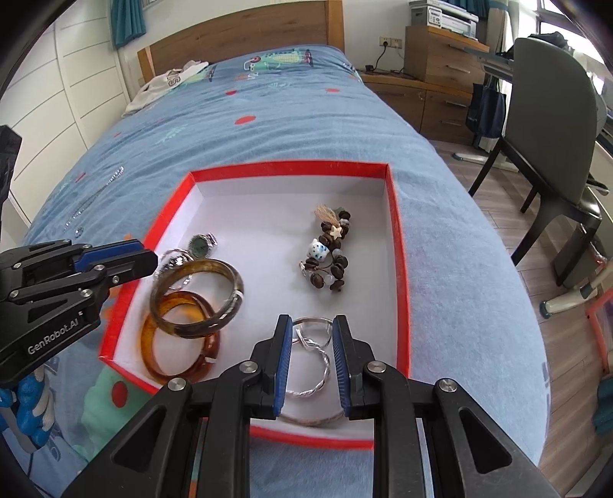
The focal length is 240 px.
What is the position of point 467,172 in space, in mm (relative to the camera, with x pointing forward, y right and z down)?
(1109, 924, -523)

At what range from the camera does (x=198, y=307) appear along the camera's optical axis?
0.156 metres

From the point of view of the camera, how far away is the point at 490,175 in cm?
110.4

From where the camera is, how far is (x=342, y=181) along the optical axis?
205mm

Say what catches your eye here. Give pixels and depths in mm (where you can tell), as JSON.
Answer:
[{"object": "bead bracelet", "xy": [331, 253]}, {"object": "small watch", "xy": [201, 245], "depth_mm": 190}, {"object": "red-rimmed white box", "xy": [395, 230], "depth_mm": 152}, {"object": "silver chain", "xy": [100, 192]}, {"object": "dark brown bangle", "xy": [230, 276]}, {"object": "grey chair", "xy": [552, 126]}]

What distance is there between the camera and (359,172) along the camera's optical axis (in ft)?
0.635

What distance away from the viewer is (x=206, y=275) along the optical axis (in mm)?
182

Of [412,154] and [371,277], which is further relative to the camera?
[412,154]

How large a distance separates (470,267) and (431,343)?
0.260 ft

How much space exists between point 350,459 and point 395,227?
0.482ft

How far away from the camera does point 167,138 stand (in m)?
0.404

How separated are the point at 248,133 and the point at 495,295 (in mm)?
398

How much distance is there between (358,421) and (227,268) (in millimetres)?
140

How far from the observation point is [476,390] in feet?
0.354

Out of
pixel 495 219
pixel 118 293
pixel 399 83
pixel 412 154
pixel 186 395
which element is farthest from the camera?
pixel 399 83

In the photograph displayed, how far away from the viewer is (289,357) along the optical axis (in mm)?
97

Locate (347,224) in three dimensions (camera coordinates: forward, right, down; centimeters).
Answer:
(18.6, 2.8, -2.9)
